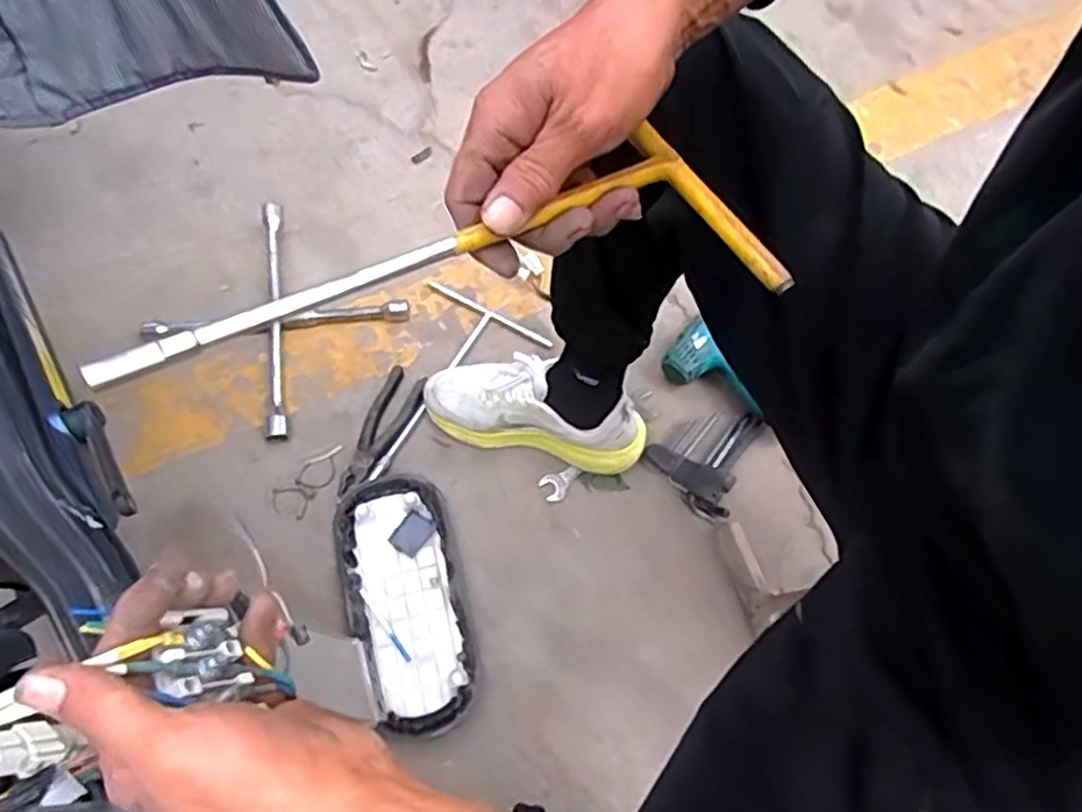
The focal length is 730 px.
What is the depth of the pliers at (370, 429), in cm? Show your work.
Edge pixels: (403, 376), (338, 491)
Physical size across the line of sight ≈ 16.4 cm
Size in pixels = sqrt((403 - 338)^2 + (491 - 376)^2) = 132 px
Depth = focal length * physical size / size in pixels = 730 * 16.4 / 132 = 90.7 cm
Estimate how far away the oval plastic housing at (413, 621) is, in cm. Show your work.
Edge pixels: (383, 476), (428, 736)
Physical size across the line of sight ≈ 29.8 cm
Size in pixels = sqrt((428 - 383)^2 + (736 - 476)^2) = 264 px
Depth = focal length * physical size / size in pixels = 730 * 29.8 / 264 = 82.4 cm
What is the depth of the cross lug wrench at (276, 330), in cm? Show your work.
Edge pixels: (265, 439), (407, 301)
Physical size across the line of sight ≈ 26.0 cm
Size in pixels = sqrt((407 - 265)^2 + (439 - 301)^2) = 198 px
Depth = focal length * physical size / size in pixels = 730 * 26.0 / 198 = 95.9 cm
